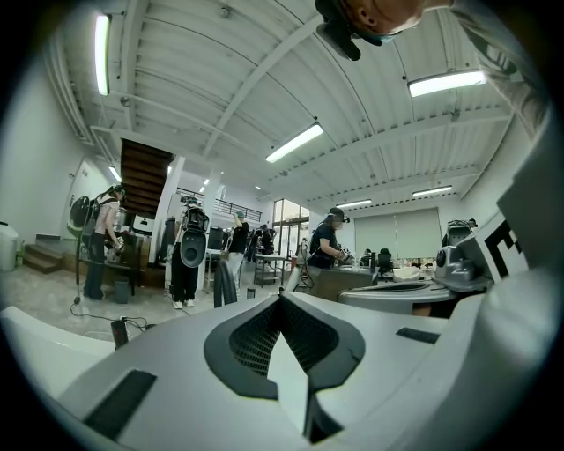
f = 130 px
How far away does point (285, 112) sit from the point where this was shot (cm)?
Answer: 163.8 centimeters.
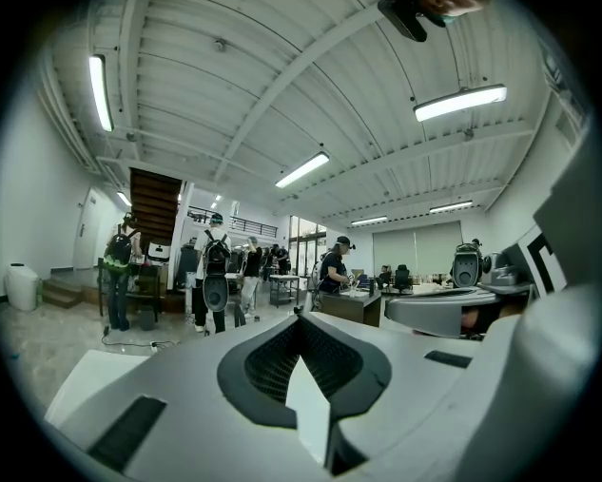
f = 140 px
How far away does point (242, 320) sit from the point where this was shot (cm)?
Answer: 52.9 centimeters.
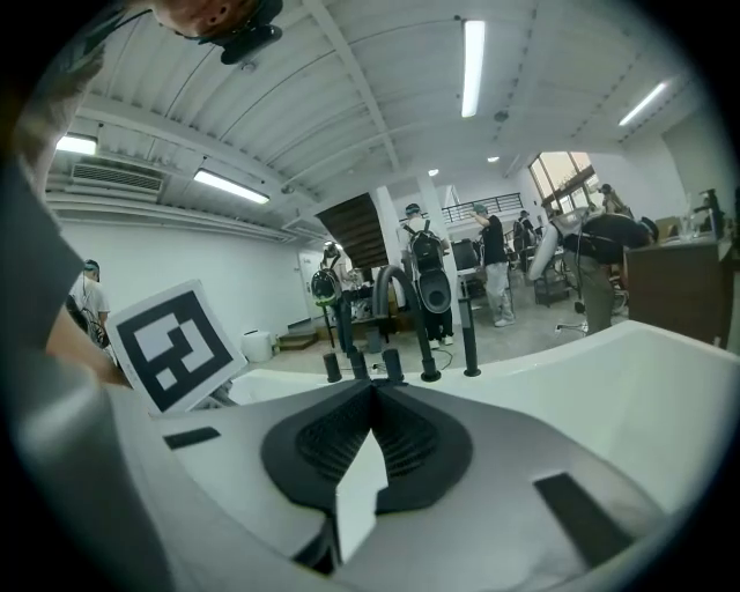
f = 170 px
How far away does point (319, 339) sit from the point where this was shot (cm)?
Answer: 348.6 centimeters.
